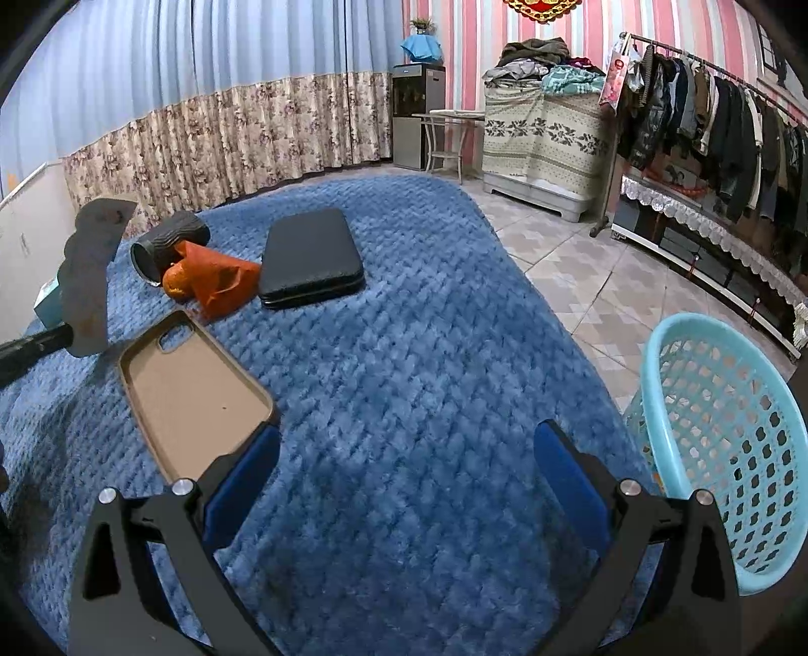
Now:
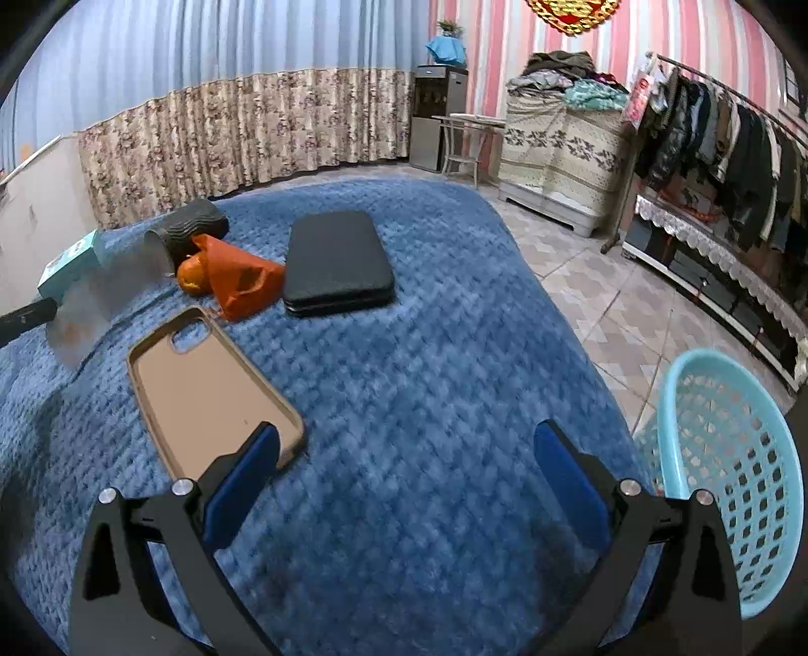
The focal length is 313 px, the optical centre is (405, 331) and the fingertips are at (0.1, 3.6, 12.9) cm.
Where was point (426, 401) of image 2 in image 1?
[393, 377]
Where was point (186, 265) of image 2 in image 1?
[170, 272]
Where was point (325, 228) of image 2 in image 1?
[300, 227]
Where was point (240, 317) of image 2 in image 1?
[221, 315]
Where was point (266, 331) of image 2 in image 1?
[244, 325]
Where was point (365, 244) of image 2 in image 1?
[336, 238]
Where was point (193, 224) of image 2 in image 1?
[175, 234]
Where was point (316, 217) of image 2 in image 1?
[292, 218]
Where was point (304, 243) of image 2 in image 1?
[279, 242]
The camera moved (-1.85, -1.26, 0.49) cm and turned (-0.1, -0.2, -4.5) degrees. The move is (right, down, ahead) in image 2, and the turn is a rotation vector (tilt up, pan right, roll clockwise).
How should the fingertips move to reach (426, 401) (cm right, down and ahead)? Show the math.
Match in image 1: (393, 377)
Lens distortion: small
Corrected for the turn = (393, 377) rotated by (0.1, 0.2, 4.5) degrees = (391, 375)
Disparity in x = 391 - 426 = -35 px
Pixels from centre = 391 - 405 = -14 px
Depth = (focal length * move right - pixels from centre * move ahead) / disparity = (313 * (-1.85) - (-14) * 0.49) / (-35) = (-579.05 - (-6.86)) / (-35) = -572.19 / (-35) = 16.3 cm
Right of the camera = (x - centre x) * depth / focal length = (426 - 405) * 16.3 / 313 = 1.1 cm
Down from the camera = (y - centre y) * depth / focal length = (401 - 331) * 16.3 / 313 = 3.6 cm
From the fingertips = (right, down, depth) - fingertips = (1.1, 3.6, 16.3) - (0.1, 3.6, 12.9) = (1.0, 0.0, 3.4) cm
Between the fingers? no
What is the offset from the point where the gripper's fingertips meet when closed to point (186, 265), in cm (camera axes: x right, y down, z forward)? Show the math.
Match in image 1: (170, 272)
Lens distortion: too large to triangulate
Estimated depth: about 20.6 cm
Right of the camera: about -18.0 cm
Down from the camera: about -5.4 cm
From the fingertips = (right, down, depth) - fingertips = (-18.0, -5.4, 20.6) - (0.1, 3.6, 12.9) = (-18.1, -9.0, 7.7) cm
Between the fingers? no
